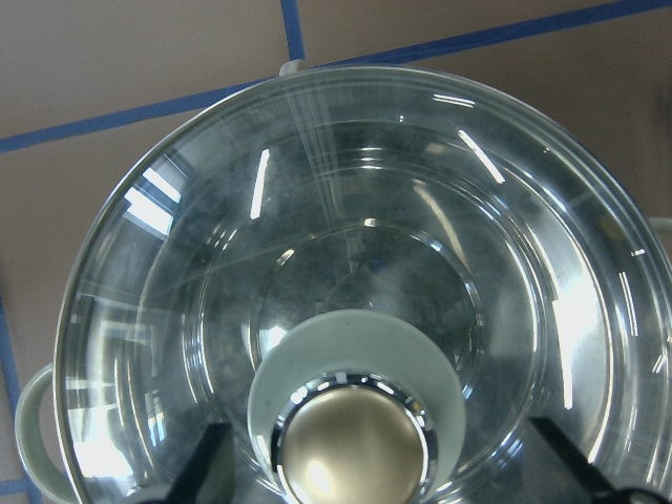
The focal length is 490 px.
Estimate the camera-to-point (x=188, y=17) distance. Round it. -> 32 centimeters or so.
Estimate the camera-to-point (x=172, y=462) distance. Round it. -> 22 centimeters or so.
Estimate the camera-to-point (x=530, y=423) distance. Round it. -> 13 centimeters or so.
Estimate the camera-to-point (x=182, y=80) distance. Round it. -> 32 centimeters or so.
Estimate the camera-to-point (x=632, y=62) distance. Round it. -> 30 centimeters or so.
